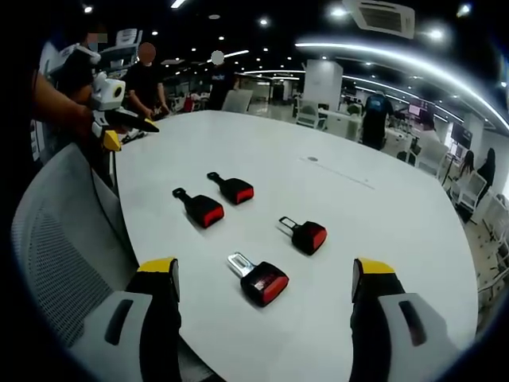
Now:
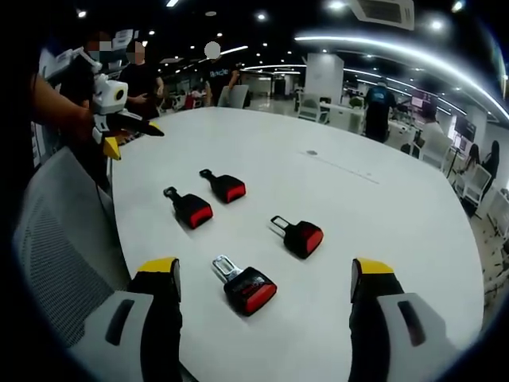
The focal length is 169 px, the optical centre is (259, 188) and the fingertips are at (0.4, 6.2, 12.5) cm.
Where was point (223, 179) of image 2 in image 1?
[231, 182]
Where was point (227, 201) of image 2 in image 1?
[237, 203]
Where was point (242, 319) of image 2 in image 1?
[258, 310]
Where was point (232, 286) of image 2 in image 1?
[249, 280]
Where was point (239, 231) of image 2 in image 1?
[250, 231]
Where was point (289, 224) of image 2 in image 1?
[295, 224]
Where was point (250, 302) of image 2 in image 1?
[266, 293]
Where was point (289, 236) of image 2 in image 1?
[296, 235]
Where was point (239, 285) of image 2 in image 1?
[255, 278]
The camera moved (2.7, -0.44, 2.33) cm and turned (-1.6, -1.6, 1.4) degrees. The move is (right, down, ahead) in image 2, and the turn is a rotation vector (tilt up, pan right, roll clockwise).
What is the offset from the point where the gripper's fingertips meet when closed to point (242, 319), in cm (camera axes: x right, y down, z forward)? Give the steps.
In image 1: (258, 310)
Lens distortion: too large to triangulate
Depth ≈ 15.7 cm
Right of the camera ≈ -2.0 cm
Down from the camera ≈ 15.8 cm
From the fingertips = (right, down, depth) - fingertips = (-2.0, 15.8, 15.7) - (0.4, 6.2, 12.5) = (-2.4, 9.6, 3.2) cm
Between the fingers? no
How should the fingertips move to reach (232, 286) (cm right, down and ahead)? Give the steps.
In image 1: (249, 280)
Lens distortion: too large to triangulate
Depth ≈ 17.2 cm
Right of the camera ≈ -3.2 cm
Down from the camera ≈ 11.6 cm
From the fingertips = (right, down, depth) - fingertips = (-3.2, 11.6, 17.2) - (0.4, 6.2, 12.5) = (-3.6, 5.4, 4.7) cm
Between the fingers? no
